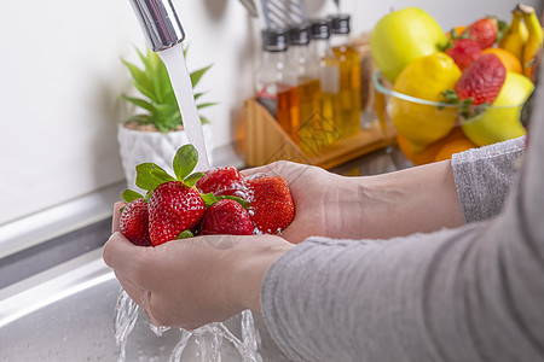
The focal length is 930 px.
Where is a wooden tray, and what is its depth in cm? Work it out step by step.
Position in the image: (287, 149)
Endpoints: (242, 138), (393, 141)
Size in pixels = √((393 − 242)² + (141 − 138)²) = 151 px
Actual size ≈ 19.6 cm
Distance = focal length × actual size / size in pixels = 930 × 19.6 / 151 = 120.7 cm
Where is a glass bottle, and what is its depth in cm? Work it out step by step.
Position in the image: (328, 80)
Endpoints: (319, 19), (335, 141)
Size in pixels = √((335 − 319)² + (141 − 19)²) = 123 px
Actual size ≈ 16.1 cm
Distance = focal length × actual size / size in pixels = 930 × 16.1 / 123 = 121.7 cm
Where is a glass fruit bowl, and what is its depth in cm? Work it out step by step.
Position in the image: (450, 120)
Endpoints: (380, 123), (520, 115)
Size in pixels = √((520 − 380)² + (123 − 115)²) = 140 px
Actual size ≈ 16.3 cm
Distance = focal length × actual size / size in pixels = 930 × 16.3 / 140 = 108.3 cm
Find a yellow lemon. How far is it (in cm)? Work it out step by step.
Position in the image: (424, 92)
Endpoints: (412, 151), (437, 52)
Size in pixels = √((437 − 412)² + (151 − 52)²) = 102 px
Actual size ≈ 11.8 cm
Distance = focal length × actual size / size in pixels = 930 × 11.8 / 102 = 107.6 cm
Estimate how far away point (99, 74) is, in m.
1.071
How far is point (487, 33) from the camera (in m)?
1.170
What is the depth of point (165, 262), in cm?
78.2
